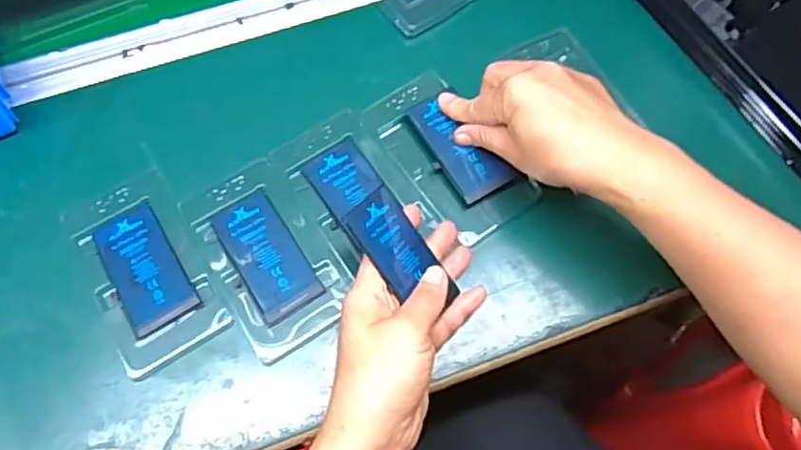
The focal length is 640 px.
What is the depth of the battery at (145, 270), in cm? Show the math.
Edges: (115, 215), (171, 322)
True span ≈ 8.2 cm
Span in pixels = √((171 - 115)² + (322 - 215)²) = 121 px
Distance from the camera = focal length · true span / span in pixels = 640 · 8.2 / 121 = 43.4 cm
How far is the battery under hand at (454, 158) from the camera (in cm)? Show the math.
Edges: (431, 98), (495, 192)
True span ≈ 8.2 cm
Span in pixels = √((495 - 431)² + (192 - 98)²) = 114 px
Distance from the camera = focal length · true span / span in pixels = 640 · 8.2 / 114 = 46.0 cm
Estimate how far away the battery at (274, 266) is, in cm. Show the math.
Edges: (234, 202), (297, 310)
True span ≈ 8.5 cm
Span in pixels = √((297 - 234)² + (310 - 202)²) = 125 px
Distance from the camera = focal length · true span / span in pixels = 640 · 8.5 / 125 = 43.5 cm
